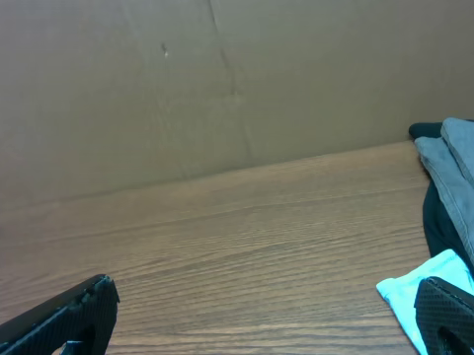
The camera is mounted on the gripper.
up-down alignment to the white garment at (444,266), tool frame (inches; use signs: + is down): 5.3
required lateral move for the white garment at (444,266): right
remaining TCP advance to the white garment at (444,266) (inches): 6.7
